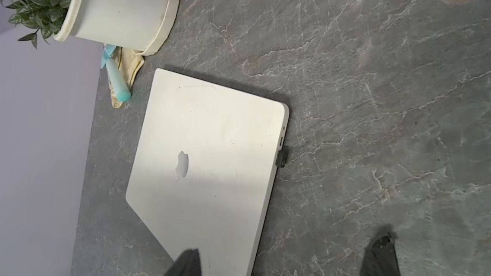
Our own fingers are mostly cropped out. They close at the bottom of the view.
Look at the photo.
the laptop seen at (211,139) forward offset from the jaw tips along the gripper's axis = 24 cm
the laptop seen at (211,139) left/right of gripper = left
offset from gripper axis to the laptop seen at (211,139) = left by 9 cm / down by 11 cm
